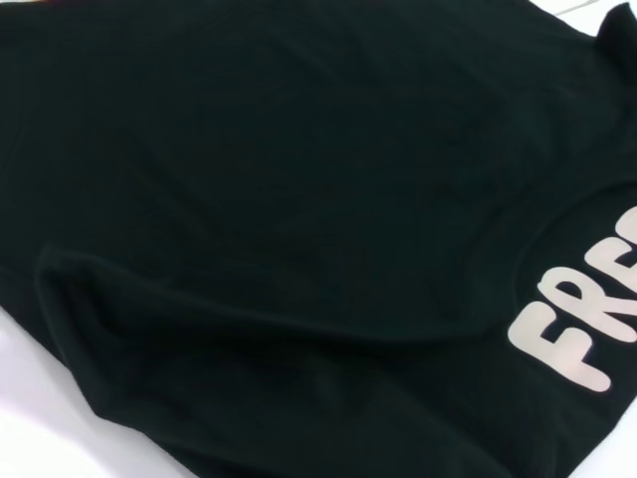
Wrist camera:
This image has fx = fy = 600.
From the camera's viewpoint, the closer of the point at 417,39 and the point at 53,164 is the point at 53,164.
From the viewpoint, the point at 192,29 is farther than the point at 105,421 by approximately 19.8 cm.
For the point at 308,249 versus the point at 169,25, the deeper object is the point at 169,25.
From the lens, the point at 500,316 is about 28.4 cm away.
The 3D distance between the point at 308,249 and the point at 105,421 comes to 12.1 cm.
